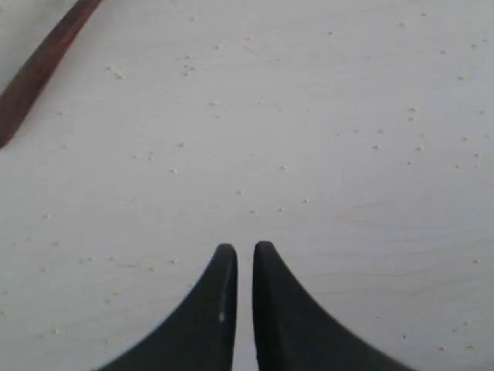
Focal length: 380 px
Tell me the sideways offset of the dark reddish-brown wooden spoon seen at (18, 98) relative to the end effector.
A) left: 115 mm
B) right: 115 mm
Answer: A
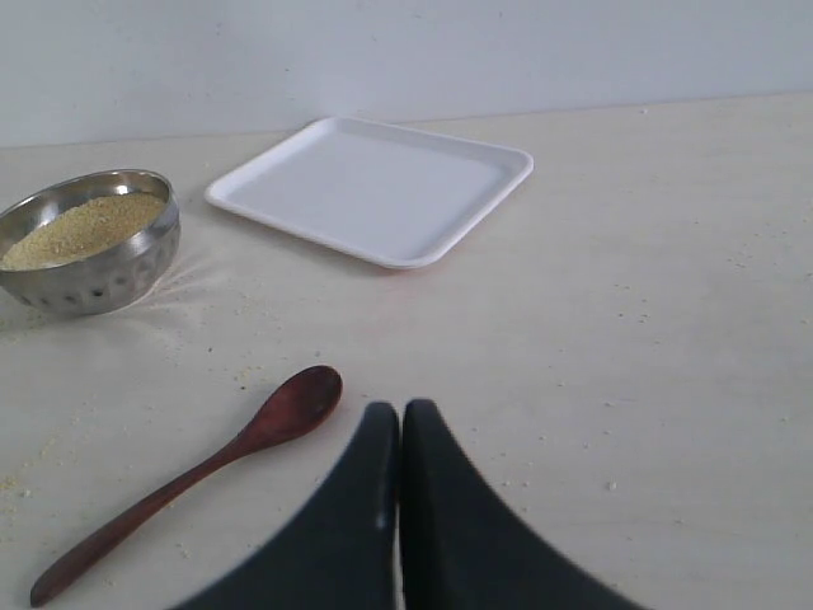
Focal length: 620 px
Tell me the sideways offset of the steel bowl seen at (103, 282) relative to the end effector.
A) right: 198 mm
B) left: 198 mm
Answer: B
